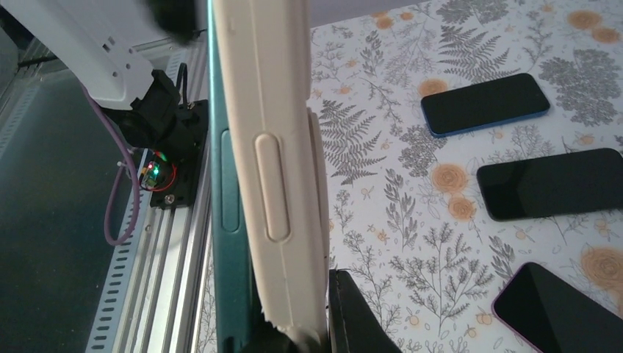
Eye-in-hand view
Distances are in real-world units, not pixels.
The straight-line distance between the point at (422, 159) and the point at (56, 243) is 56.2 cm.
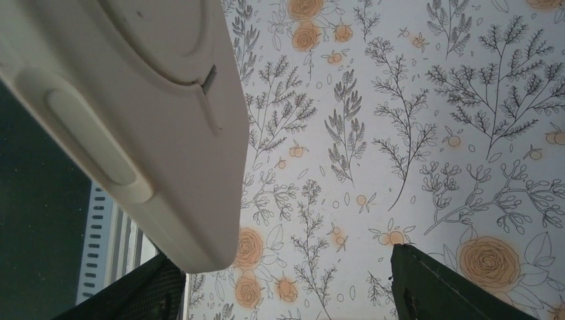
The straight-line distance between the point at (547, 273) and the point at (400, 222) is 10.1 cm.
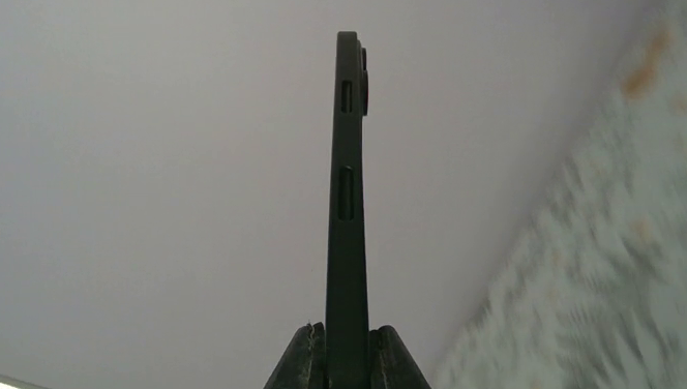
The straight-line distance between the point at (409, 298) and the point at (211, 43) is 37.2 cm.
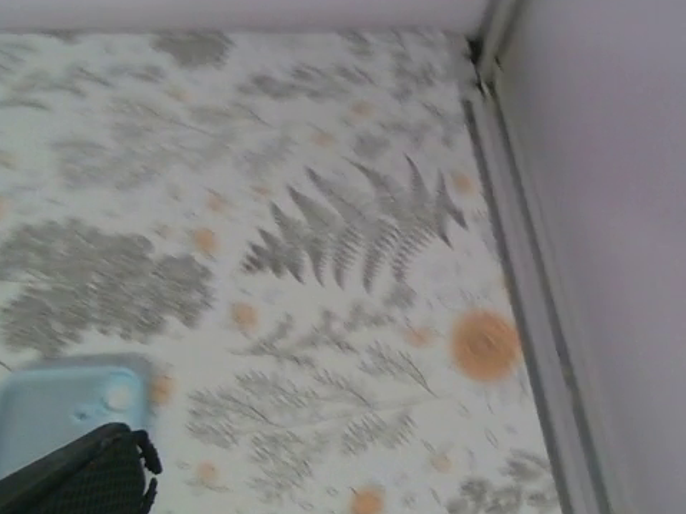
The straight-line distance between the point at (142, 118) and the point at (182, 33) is 8.3 cm.
